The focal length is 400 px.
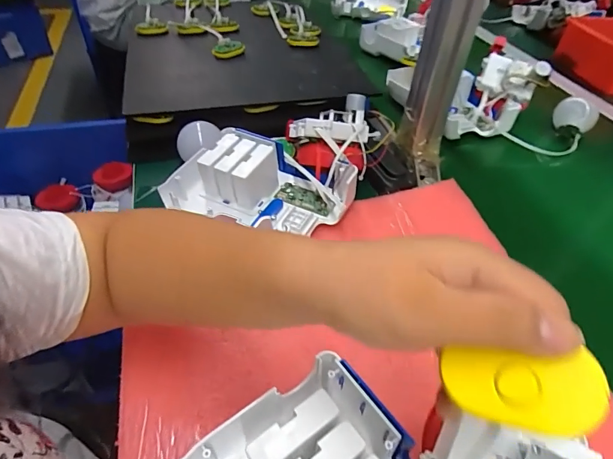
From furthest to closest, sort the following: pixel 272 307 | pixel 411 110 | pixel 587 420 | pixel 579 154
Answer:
pixel 579 154
pixel 411 110
pixel 272 307
pixel 587 420

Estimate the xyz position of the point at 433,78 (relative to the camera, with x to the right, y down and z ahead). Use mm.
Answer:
(150, -178, 476)

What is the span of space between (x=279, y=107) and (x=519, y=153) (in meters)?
0.379

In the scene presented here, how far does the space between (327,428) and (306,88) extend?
0.472m

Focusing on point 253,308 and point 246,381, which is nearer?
point 253,308

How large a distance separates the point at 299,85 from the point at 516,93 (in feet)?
1.133

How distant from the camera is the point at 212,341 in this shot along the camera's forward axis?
1.147 feet

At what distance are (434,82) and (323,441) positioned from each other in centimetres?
41.1

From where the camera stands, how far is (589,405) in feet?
0.457

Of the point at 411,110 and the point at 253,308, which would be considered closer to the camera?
the point at 253,308

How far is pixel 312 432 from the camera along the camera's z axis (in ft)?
0.789

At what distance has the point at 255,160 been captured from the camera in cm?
44.7

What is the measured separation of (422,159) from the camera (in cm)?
52.9

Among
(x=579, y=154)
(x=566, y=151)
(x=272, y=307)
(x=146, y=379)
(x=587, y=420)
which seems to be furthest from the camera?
(x=579, y=154)

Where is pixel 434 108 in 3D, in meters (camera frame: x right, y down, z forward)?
(0.158, -0.150, 0.497)

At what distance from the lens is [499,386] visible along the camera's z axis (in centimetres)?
15.0

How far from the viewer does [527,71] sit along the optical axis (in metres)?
0.617

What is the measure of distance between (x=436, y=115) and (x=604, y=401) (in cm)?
41.9

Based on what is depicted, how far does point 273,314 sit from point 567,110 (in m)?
0.627

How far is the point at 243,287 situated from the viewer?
215 mm

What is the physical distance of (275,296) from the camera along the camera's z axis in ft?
0.673

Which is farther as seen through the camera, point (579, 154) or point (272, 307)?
point (579, 154)

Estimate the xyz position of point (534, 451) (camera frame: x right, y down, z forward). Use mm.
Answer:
(121, 119, 215)
